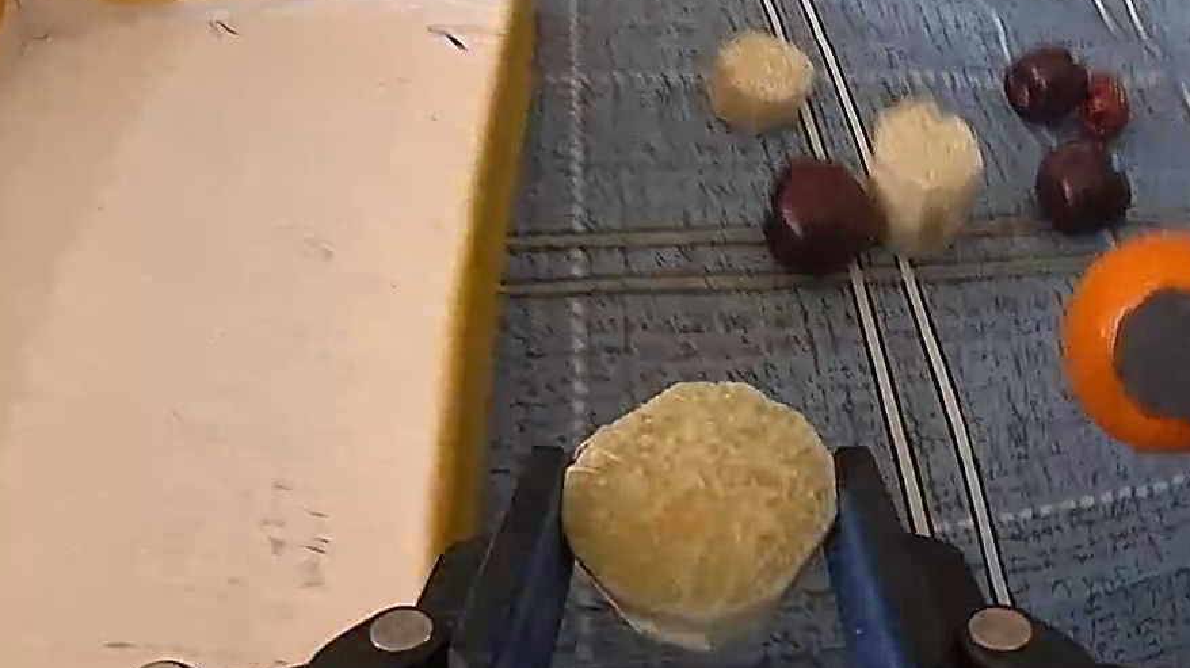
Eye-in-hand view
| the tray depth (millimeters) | 176 |
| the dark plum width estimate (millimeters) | 30 |
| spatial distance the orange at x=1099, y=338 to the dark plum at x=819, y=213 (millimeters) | 94 |
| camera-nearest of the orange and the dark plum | orange |
